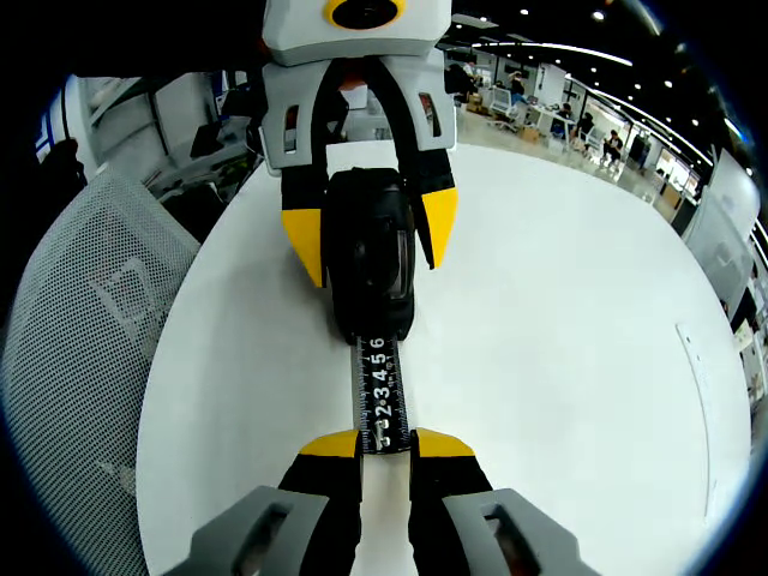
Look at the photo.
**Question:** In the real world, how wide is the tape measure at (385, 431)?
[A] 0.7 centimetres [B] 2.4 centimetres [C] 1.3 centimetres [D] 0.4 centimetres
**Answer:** B

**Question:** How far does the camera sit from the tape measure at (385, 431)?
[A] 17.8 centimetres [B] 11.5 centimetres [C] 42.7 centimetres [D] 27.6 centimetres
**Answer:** B

